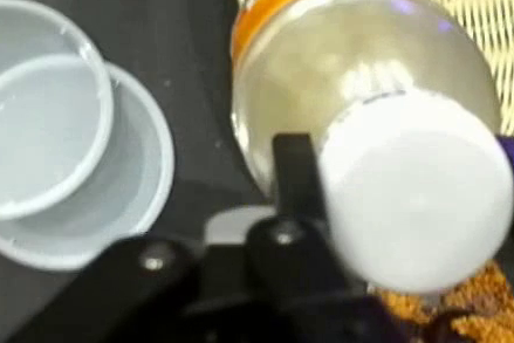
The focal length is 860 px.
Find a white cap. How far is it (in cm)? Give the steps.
Location: (415, 167)
Opposite edges: (403, 94), (436, 291)
Size in the image = sqrt((436 - 403)**2 + (291 - 94)**2) = 200 px
Real size ~ 3.6 cm
Depth = focal length * real size / size in the image = 860 * 3.6 / 200 = 15.5 cm
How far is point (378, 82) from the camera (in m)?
0.176
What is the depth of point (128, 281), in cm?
11.2
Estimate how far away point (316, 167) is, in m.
0.152
